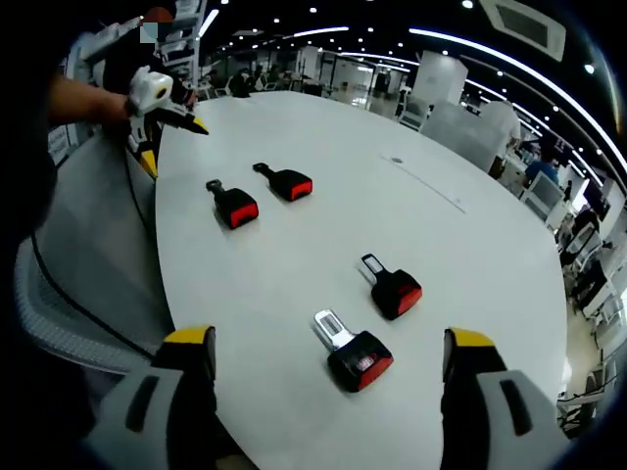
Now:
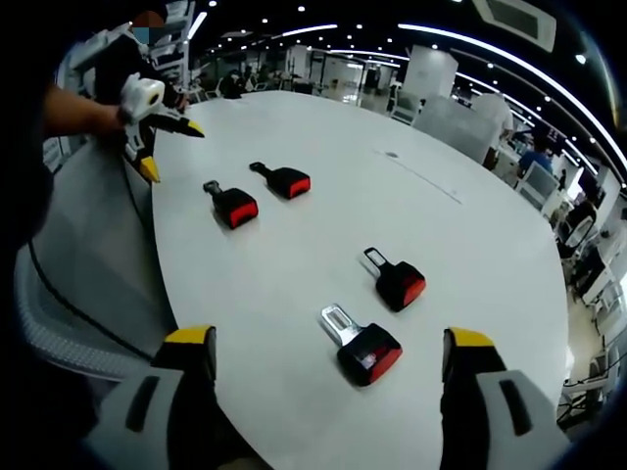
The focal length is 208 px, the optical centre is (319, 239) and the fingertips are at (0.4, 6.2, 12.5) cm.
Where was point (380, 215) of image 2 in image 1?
[381, 222]
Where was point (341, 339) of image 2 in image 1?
[333, 344]
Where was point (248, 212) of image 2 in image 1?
[248, 214]
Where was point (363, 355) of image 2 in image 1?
[353, 361]
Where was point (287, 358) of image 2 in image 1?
[280, 361]
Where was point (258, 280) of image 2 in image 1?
[255, 281]
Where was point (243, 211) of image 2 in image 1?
[243, 211]
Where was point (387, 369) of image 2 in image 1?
[377, 377]
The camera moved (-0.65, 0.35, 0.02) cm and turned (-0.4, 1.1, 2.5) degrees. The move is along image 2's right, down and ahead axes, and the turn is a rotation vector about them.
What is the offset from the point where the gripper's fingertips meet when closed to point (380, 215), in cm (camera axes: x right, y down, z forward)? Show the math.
Same point in image 1: (381, 222)
Lens distortion: small
Without the rotation = (381, 222) rotated by (0.4, -1.1, -2.5) degrees = (376, 218)
Shift in x = 376 - 380 = -4 px, too small to triangulate
Depth by eye ~ 33.2 cm
Right of the camera ~ 10.1 cm
Down from the camera ~ -3.9 cm
From the fingertips = (right, down, depth) - fingertips = (10.1, -3.9, 33.2) - (0.4, 6.2, 12.5) = (9.7, -10.1, 20.7) cm
If I closed now, would that point be between the fingertips? no
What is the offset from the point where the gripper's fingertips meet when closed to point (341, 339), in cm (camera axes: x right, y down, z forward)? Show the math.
Same point in image 1: (333, 344)
Lens distortion: small
Without the rotation = (333, 344) rotated by (0.4, -1.1, -2.5) degrees = (333, 341)
Shift in x = 333 - 341 = -8 px, too small to triangulate
Depth by eye ~ 18.9 cm
Right of the camera ~ 2.1 cm
Down from the camera ~ 9.9 cm
From the fingertips = (right, down, depth) - fingertips = (2.1, 9.9, 18.9) - (0.4, 6.2, 12.5) = (1.7, 3.7, 6.4) cm
If I closed now, would that point be between the fingertips? no
